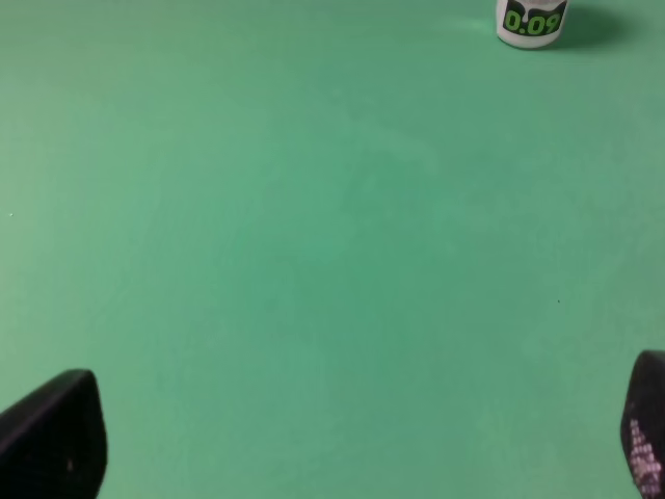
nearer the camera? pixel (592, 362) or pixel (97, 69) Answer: pixel (592, 362)
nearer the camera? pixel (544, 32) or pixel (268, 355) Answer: pixel (268, 355)
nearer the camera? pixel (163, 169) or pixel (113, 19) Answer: pixel (163, 169)
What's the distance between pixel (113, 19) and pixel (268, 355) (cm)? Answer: 36.4 centimeters
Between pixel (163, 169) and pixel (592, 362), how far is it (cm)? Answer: 29.3 centimeters
